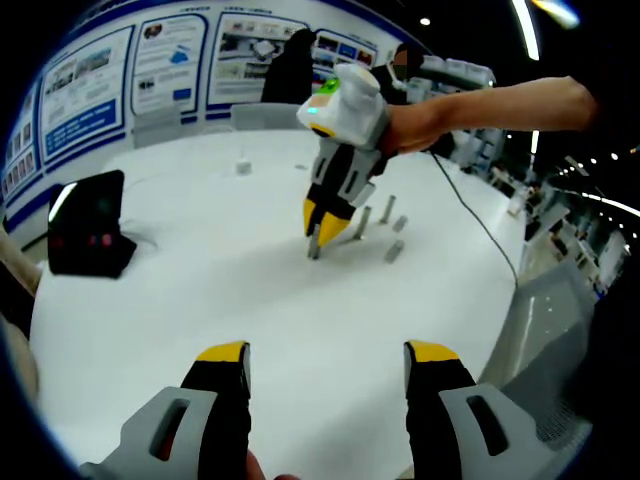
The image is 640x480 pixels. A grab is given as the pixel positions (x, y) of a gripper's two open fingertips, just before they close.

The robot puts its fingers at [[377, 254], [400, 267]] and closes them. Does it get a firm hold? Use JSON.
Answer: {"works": false, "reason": "slips"}

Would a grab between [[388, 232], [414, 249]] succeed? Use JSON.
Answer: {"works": false, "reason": "misses"}

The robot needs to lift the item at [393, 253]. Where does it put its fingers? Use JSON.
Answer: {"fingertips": [[379, 242], [410, 260]]}

